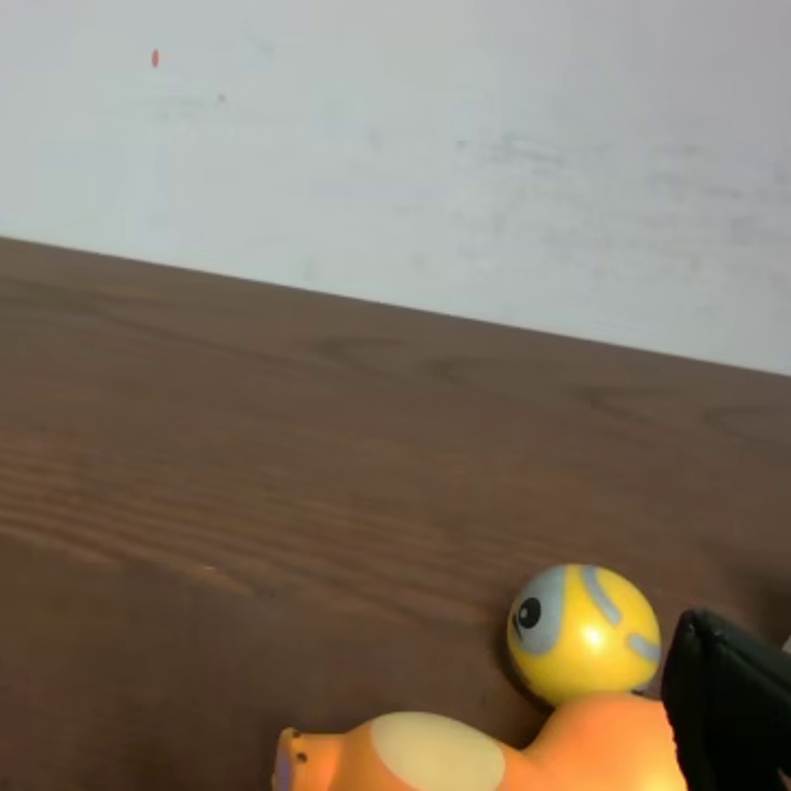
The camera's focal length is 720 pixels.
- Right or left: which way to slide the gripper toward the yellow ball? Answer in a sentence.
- The yellow ball is positioned to the gripper's right.
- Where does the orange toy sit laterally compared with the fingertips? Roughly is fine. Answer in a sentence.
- The left/right displacement of the orange toy relative to the tool tip is 88 millimeters to the right.
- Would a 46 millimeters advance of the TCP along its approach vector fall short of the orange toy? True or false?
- True.
